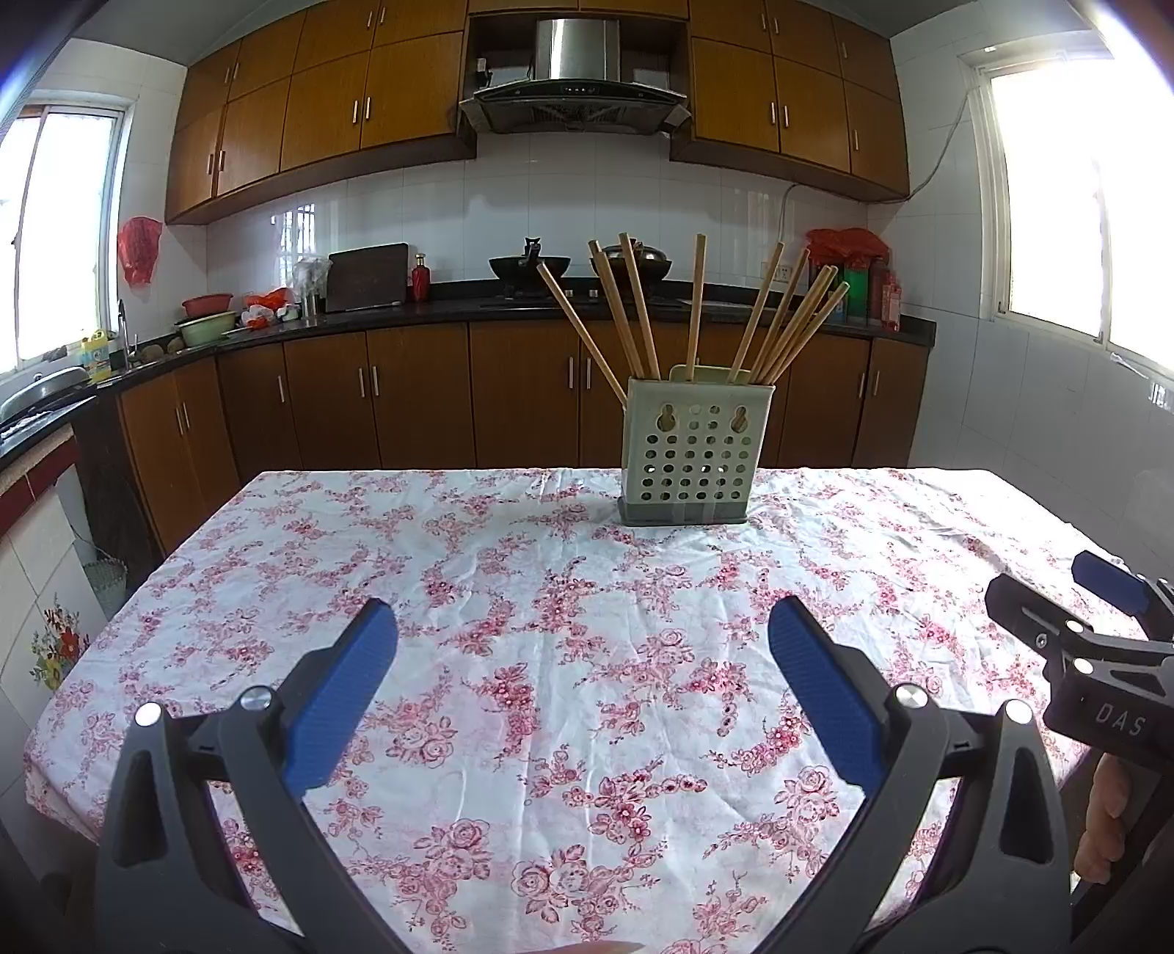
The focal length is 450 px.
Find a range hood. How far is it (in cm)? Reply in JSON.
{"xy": [577, 91], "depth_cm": 120.0}
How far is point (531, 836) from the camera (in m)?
0.163
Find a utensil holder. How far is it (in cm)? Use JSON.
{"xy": [690, 435], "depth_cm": 39.5}
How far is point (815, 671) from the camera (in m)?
0.085
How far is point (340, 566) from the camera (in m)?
0.350
